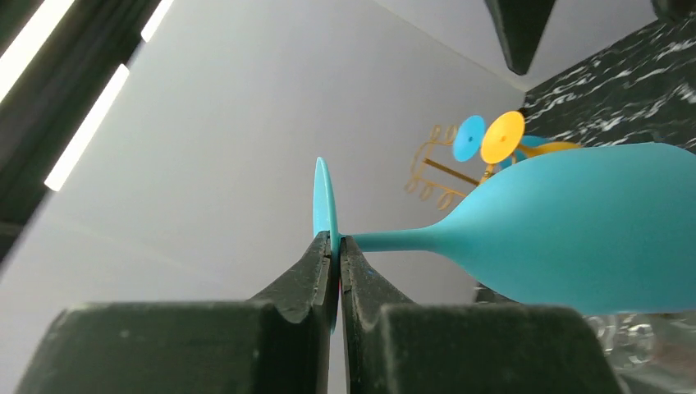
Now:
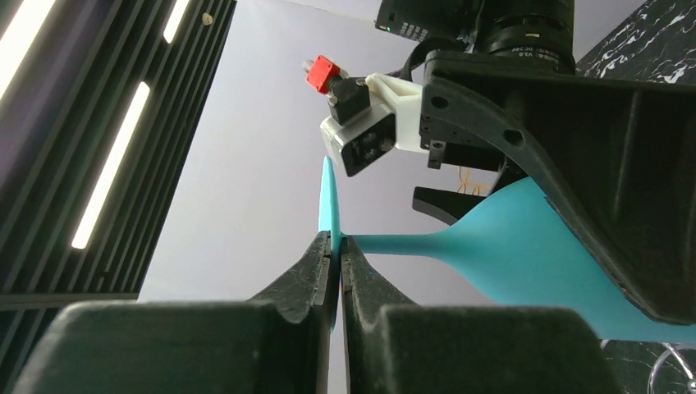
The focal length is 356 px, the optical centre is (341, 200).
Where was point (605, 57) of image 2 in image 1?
[556, 91]
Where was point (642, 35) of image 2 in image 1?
[591, 80]
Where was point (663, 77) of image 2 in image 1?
[601, 122]
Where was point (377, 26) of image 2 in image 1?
out of view
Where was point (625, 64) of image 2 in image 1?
[571, 102]
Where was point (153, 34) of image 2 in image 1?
out of view
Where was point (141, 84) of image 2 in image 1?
out of view
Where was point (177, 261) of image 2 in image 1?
[86, 199]
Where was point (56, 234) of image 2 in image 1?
out of view
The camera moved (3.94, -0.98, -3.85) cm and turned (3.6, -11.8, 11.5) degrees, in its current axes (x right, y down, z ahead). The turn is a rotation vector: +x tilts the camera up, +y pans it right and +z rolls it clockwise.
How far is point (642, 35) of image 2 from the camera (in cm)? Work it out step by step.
Same point in image 1: (591, 80)
Lens distortion: small
Without the rotation = (591, 80) rotated by (-3.6, 11.8, -11.5) degrees = (677, 23)
Disparity in x = 677 - 642 = 35 px
Pixels from centre = 677 - 341 = 336 px
Depth = (focal length · move right - pixels from centre · move ahead) / disparity = (356 · 3.94 - 336 · (-3.85)) / 35 = (1402.64 - (-1293.6)) / 35 = 2696.24 / 35 = 77.0 cm
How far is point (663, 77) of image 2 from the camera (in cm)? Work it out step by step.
Same point in image 1: (601, 122)
Lens distortion: small
Without the rotation = (601, 122) rotated by (-3.6, 11.8, -11.5) degrees = (704, 65)
Disparity in x = 704 - 663 = 41 px
Pixels from centre = 704 - 341 = 363 px
Depth = (focal length · move right - pixels from centre · move ahead) / disparity = (356 · 3.94 - 363 · (-3.85)) / 41 = (1402.64 - (-1397.55)) / 41 = 2800.19 / 41 = 68.3 cm
